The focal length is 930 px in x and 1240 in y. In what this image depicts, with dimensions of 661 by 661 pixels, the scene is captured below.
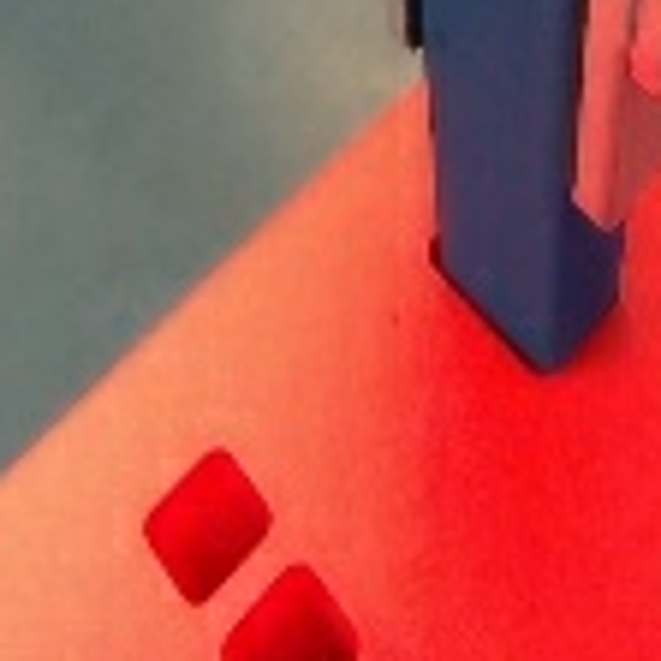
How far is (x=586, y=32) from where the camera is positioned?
0.392ft

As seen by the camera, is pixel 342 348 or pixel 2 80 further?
pixel 2 80

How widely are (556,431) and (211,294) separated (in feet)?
0.244

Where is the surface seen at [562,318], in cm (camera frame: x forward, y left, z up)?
(16.3, -4.2, 0.2)

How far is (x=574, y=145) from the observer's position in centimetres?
13.6

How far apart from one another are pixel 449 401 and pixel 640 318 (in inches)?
1.53

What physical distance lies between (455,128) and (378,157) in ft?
0.171

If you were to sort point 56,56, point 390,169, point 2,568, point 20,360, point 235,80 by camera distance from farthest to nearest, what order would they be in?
point 56,56, point 235,80, point 20,360, point 390,169, point 2,568

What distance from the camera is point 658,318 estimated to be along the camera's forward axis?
17.3 cm

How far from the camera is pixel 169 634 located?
0.549 ft

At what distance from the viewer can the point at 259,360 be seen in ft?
0.616

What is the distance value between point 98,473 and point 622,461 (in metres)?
0.098

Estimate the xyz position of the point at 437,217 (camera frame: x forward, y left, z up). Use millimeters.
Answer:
(177, -21, 16)

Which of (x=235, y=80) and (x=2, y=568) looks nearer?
(x=2, y=568)

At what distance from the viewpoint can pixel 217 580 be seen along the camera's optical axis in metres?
0.194

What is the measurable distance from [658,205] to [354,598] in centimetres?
8.5

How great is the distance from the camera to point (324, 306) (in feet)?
0.624

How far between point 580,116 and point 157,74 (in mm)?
201

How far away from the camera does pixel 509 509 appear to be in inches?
6.42

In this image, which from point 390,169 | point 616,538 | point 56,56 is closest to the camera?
point 616,538

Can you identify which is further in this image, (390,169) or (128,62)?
(128,62)

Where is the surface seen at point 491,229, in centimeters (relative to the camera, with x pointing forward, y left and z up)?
(16.1, -2.8, 1.3)

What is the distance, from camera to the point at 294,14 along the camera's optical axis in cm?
30.6
